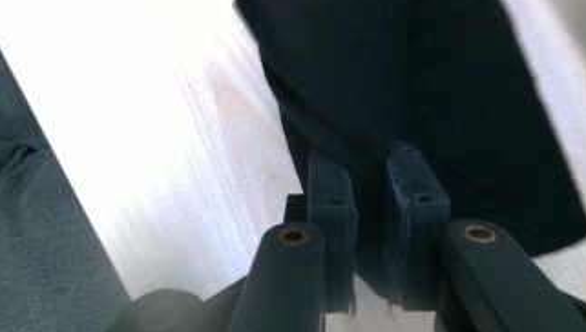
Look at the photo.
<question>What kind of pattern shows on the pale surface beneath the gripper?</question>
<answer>Wood grain</answer>
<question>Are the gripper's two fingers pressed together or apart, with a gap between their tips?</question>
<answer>Apart, with a gap</answer>
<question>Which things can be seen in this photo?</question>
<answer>Gripper jaws, black cloth, pale wooden surface, dark grey fabric</answer>
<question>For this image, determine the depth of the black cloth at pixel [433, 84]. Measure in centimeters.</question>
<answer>11.1</answer>
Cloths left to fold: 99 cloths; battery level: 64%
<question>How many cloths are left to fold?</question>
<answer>99 cloths</answer>
